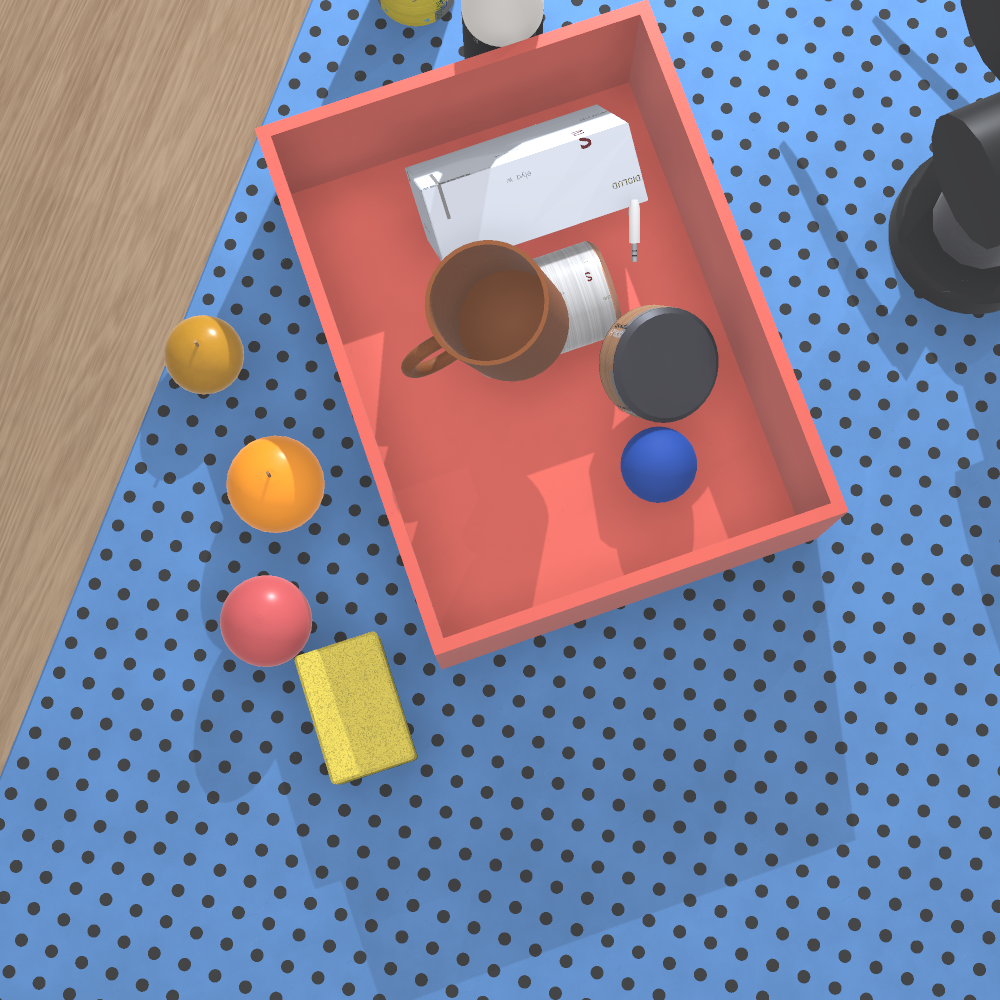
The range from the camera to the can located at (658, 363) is 123 cm.
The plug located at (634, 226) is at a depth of 123 cm.
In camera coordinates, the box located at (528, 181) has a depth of 121 cm.
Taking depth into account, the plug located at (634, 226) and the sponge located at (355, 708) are 40 cm apart.
